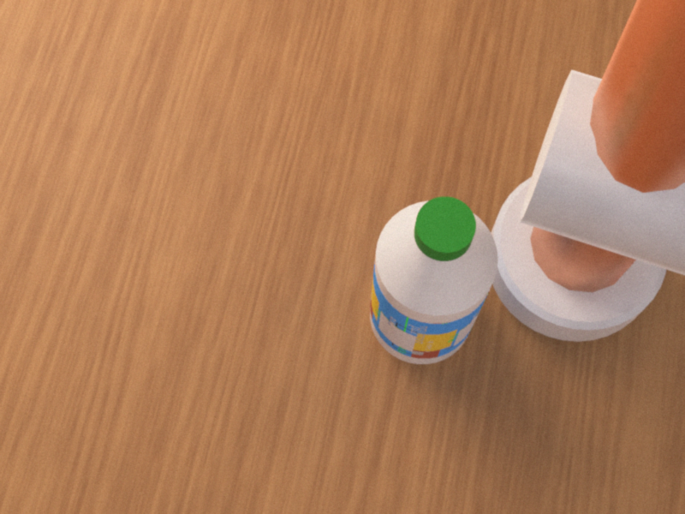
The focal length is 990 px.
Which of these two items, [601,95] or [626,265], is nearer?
[601,95]

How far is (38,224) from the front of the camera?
659 millimetres

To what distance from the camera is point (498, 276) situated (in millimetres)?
621

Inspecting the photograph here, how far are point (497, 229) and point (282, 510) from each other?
0.22 m

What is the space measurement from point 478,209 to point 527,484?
0.18 metres

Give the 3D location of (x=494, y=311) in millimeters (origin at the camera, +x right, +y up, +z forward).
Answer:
(98, -35, 640)

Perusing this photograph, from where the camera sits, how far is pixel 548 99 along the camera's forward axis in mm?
692

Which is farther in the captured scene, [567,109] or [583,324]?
[583,324]

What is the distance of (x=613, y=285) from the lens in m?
0.61

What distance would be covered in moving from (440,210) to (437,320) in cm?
7.1

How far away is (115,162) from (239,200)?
0.295 feet

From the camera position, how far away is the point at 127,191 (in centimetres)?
66.8

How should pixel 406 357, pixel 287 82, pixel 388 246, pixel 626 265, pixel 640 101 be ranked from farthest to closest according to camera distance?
pixel 287 82 → pixel 406 357 → pixel 626 265 → pixel 388 246 → pixel 640 101

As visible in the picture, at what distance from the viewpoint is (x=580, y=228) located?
503 mm

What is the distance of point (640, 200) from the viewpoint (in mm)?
481

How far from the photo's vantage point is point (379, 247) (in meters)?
0.54

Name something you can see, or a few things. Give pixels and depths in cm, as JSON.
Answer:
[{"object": "bottle", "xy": [431, 279], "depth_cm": 51.1}]

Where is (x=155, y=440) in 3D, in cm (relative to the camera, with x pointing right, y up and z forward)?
(-11.6, -11.3, 61.1)
